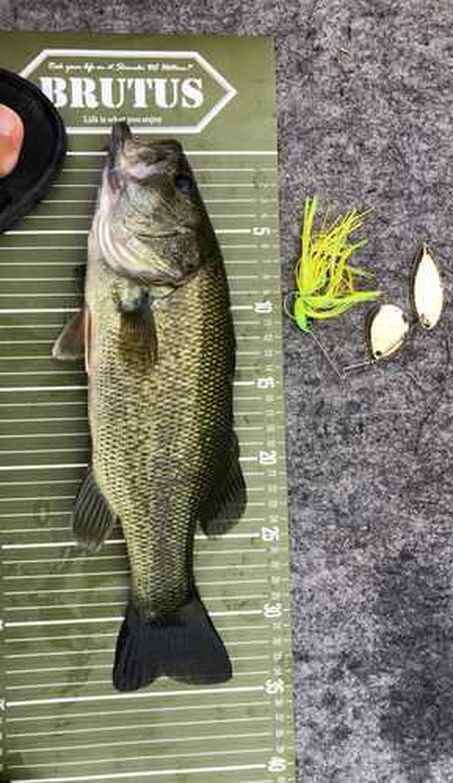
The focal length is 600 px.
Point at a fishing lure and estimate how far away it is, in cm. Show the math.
Position in the image: (326, 270)
Opposite edges: (311, 331), (328, 209)
Apparent size = √((328 − 311)² + (331 − 209)²) = 123 px
Actual size ≈ 7.9 cm
Distance = focal length × actual size ÷ apparent size = 600 × 7.9 ÷ 123 = 38.5 cm
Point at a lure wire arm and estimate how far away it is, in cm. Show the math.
Position in the image: (375, 357)
Opposite edges: (331, 365), (428, 326)
Apparent size = √((428 − 331)² + (365 − 326)²) = 105 px
Actual size ≈ 7.0 cm
Distance = focal length × actual size ÷ apparent size = 600 × 7.0 ÷ 105 = 40.0 cm
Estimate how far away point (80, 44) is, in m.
0.378
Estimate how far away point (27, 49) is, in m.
0.375
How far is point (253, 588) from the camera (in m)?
0.380
